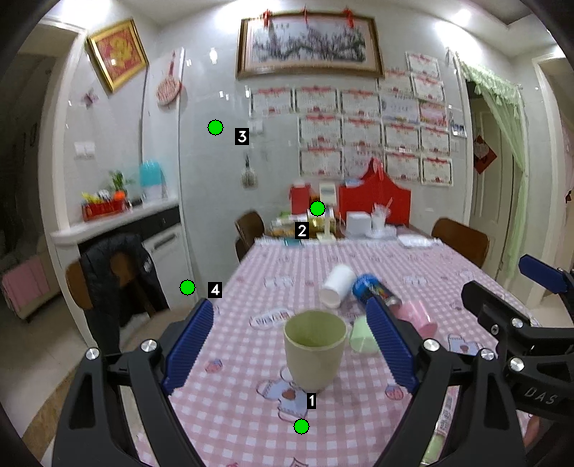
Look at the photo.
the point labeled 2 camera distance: 125.2 cm
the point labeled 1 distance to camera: 20.6 cm
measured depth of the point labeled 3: 127.6 cm
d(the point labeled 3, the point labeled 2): 86.8 cm
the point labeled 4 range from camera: 151.8 cm
